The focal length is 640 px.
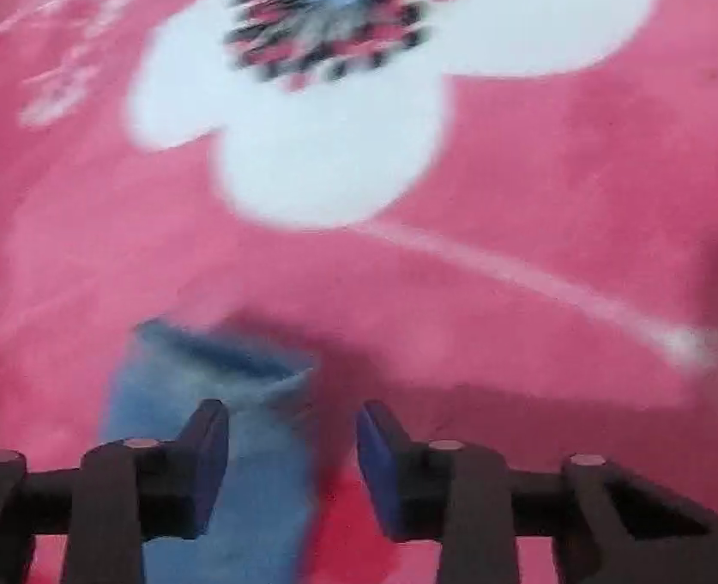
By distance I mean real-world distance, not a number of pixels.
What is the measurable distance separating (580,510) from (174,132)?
10.13 inches

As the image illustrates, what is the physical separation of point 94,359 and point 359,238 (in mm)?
146

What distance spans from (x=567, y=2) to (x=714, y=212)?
88 millimetres

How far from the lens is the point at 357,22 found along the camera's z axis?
0.240 m

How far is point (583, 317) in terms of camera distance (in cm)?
16.7

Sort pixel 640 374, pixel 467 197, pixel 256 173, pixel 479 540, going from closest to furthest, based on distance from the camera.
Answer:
pixel 479 540
pixel 640 374
pixel 467 197
pixel 256 173

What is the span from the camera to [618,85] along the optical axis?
0.579 feet

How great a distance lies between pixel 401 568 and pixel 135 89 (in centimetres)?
26.9

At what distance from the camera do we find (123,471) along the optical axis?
0.089 metres

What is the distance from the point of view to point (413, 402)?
0.189 m

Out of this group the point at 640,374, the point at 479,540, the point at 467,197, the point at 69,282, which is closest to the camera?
the point at 479,540

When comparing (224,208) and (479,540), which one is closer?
(479,540)

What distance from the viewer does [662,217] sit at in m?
0.162

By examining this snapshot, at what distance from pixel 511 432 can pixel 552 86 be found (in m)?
0.105

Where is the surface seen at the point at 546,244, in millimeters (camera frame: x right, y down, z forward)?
(54, -13, 178)

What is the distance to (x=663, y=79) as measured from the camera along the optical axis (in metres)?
0.169

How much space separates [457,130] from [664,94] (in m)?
0.069

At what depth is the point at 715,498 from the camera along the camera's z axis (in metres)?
0.137

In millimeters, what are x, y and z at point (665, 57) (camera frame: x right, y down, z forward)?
(94, -69, 170)

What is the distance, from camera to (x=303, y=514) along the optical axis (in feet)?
0.609

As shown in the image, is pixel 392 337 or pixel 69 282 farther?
pixel 69 282

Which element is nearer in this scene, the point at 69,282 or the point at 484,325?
the point at 484,325

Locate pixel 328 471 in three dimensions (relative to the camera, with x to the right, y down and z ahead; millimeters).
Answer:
(-9, 55, 193)
